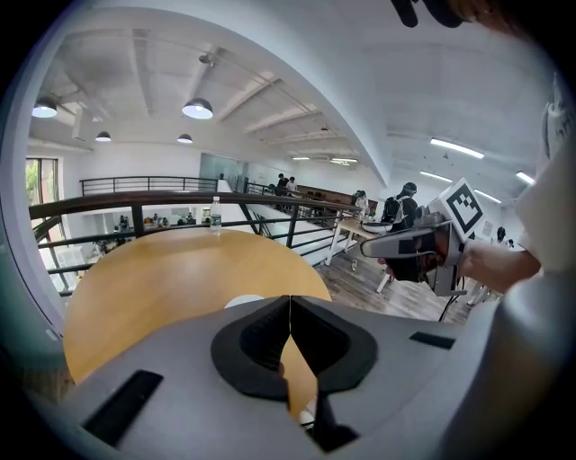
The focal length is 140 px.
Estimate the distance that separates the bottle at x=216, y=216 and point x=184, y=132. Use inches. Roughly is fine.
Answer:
Roughly 238 inches.
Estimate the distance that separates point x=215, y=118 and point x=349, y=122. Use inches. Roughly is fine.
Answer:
Roughly 219 inches.
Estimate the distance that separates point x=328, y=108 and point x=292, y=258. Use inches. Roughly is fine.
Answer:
Roughly 68 inches.
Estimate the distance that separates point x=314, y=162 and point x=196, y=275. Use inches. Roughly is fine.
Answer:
Roughly 284 inches.
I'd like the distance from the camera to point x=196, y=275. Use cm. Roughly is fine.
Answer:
Depth: 42 centimetres.
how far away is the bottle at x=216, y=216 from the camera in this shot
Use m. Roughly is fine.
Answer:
Around 0.73 metres.
